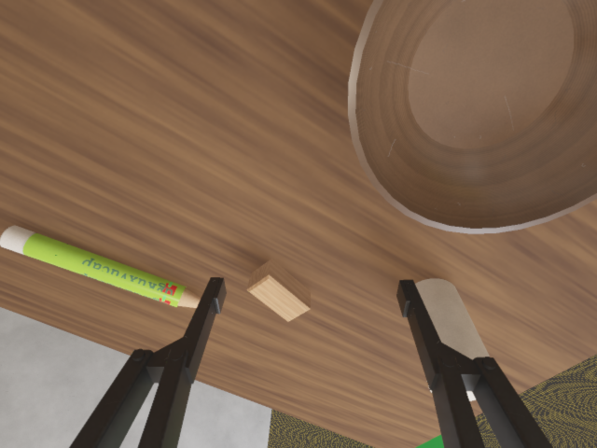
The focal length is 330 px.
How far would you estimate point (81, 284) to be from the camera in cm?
24.1

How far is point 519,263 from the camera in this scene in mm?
210

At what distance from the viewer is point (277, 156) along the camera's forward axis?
0.586 ft

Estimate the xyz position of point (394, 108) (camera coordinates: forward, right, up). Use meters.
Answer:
(0.152, 0.045, 0.054)

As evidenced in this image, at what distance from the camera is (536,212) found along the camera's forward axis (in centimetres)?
15.2

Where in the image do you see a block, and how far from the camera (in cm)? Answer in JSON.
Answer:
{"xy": [279, 290], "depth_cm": 20.8}

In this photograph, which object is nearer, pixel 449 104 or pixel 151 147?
pixel 449 104

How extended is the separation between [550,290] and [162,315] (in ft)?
0.918

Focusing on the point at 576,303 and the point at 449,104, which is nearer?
the point at 449,104

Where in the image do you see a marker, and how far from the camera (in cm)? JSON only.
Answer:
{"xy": [96, 267], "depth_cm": 21.3}

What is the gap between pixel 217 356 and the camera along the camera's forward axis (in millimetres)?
280

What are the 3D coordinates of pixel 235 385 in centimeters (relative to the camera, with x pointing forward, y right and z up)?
(30.3, -5.8, -14.9)

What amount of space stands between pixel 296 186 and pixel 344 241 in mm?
49

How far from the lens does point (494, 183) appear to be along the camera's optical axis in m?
0.163

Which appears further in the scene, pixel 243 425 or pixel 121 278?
pixel 243 425

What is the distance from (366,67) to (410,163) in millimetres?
55

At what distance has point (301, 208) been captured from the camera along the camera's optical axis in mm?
196

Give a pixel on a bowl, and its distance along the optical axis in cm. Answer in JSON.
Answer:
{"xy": [478, 109], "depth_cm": 15.6}

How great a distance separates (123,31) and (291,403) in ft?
1.045

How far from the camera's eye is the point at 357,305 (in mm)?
238
